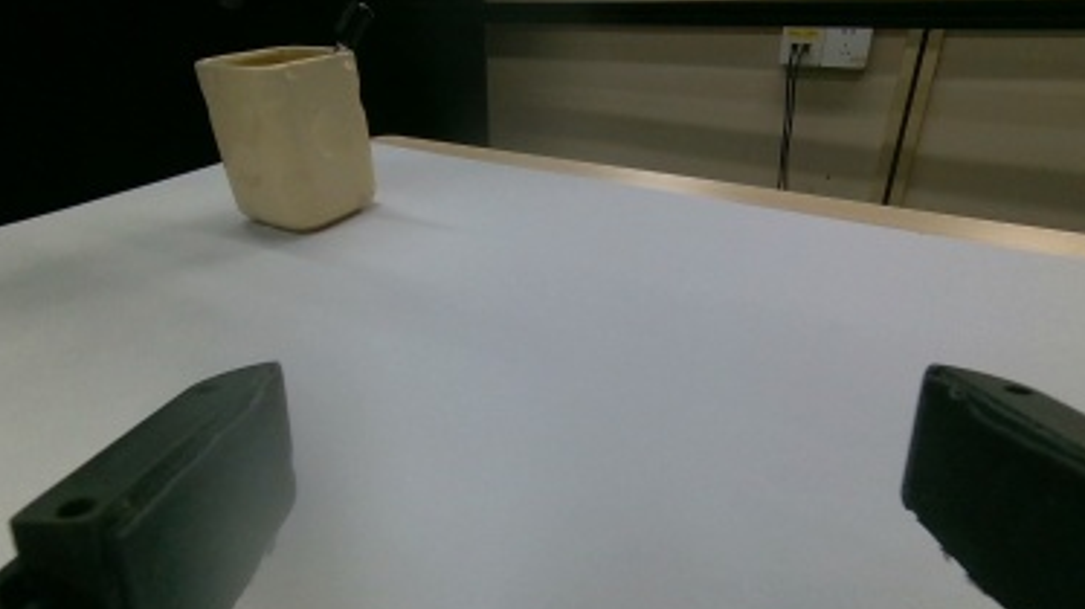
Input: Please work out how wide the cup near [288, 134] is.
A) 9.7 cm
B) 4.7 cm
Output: A)
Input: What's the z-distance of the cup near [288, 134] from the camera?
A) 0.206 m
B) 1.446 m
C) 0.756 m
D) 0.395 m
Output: D)
